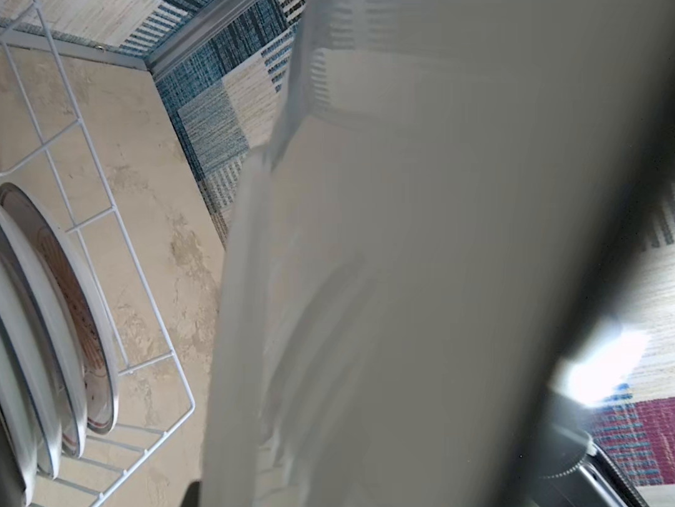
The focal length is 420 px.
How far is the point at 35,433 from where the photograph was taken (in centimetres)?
19.1

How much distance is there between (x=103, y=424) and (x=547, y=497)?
365mm

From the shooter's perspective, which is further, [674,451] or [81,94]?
[674,451]

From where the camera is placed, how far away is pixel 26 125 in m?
0.426

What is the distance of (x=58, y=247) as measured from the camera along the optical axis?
231mm

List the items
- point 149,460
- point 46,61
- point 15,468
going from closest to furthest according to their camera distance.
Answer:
point 15,468 → point 149,460 → point 46,61

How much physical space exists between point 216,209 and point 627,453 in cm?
76.2

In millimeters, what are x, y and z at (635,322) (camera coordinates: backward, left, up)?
(-699, -400, -91)

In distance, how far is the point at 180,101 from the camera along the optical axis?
0.771 metres

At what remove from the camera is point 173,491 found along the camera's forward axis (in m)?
0.467

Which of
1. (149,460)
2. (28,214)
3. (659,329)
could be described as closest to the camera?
(28,214)

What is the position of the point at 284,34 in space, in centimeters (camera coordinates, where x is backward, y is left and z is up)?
(-70.4, 9.3, 34.0)

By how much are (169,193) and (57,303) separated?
45.9 centimetres

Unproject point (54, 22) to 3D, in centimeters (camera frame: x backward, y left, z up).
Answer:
(-51.0, 38.5, 29.9)

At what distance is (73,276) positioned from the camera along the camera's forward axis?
228 millimetres

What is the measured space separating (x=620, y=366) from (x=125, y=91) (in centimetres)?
84.1

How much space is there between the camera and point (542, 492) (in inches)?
15.49

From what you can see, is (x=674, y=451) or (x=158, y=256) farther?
(x=674, y=451)

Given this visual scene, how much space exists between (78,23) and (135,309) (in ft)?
1.297

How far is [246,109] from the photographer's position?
29.44 inches

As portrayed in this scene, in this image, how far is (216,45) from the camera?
73.2 centimetres

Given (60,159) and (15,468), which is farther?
(60,159)

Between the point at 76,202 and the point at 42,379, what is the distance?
0.335 meters
